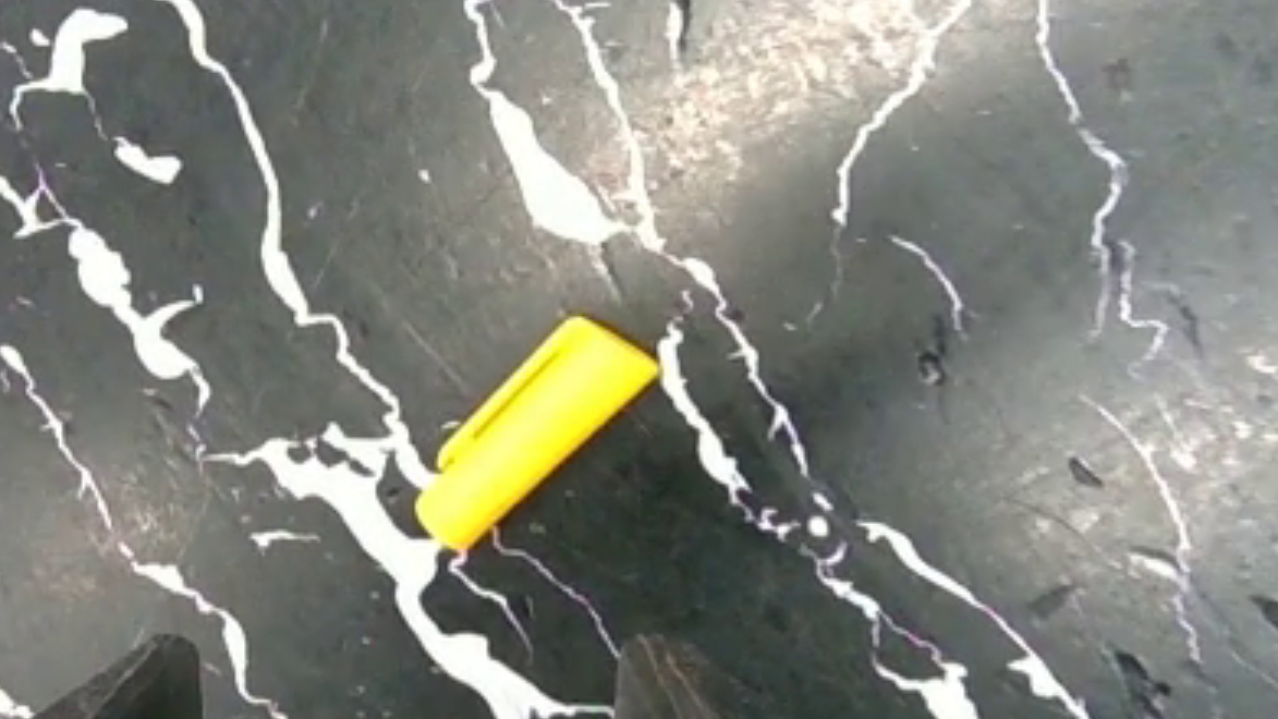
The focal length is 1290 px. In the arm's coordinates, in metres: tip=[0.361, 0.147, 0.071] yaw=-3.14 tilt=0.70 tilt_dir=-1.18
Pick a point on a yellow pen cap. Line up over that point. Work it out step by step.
Yellow pen cap: pixel (580, 380)
Where the gripper would land: (523, 539)
Error right in the picture ~ 0.010 m
Error up in the picture ~ 0.027 m
Picture right, in the arm's axes = (cos(yaw), sin(yaw)) = (cos(-3.14), sin(-3.14)) = (-1.000, -0.002)
Picture up, in the arm's axes = (-sin(yaw), cos(yaw)) = (0.002, -1.000)
Move = error right * picture right + error up * picture up = 0.010 * (-1.000, -0.002) + 0.027 * (0.002, -1.000) = (-0.010, -0.027) m
New position = tip + move = (0.361, 0.147) + (-0.010, -0.027) = (0.351, 0.120) m
Length of the move = sqrt((-0.010)**2 + (-0.027)**2) = 0.029 m
Already lined up (within 0.02 m)? 0.029 >= 0.02, so no
